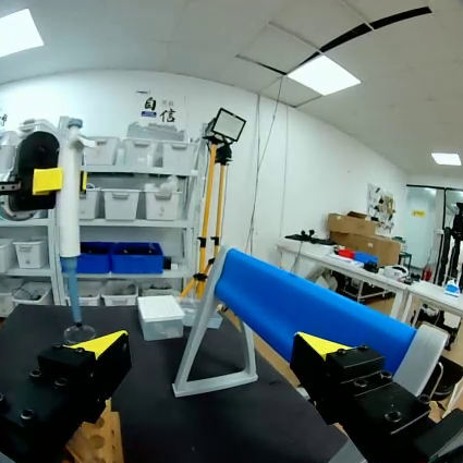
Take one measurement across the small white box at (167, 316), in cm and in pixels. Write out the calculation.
Real size ~ 10.9 cm
Edges: (139, 319), (184, 315)
Apparent size = sqrt((184 - 139)**2 + (319 - 315)**2) = 45 px
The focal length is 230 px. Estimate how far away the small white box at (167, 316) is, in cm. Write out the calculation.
Distance from the camera = focal length * real size / apparent size = 230 * 10.9 / 45 = 55.7 cm
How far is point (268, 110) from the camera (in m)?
2.43
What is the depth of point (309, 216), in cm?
294.2
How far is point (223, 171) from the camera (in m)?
1.97
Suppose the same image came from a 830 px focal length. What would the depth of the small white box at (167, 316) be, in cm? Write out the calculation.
Distance from the camera = focal length * real size / apparent size = 830 * 10.9 / 45 = 201.0 cm
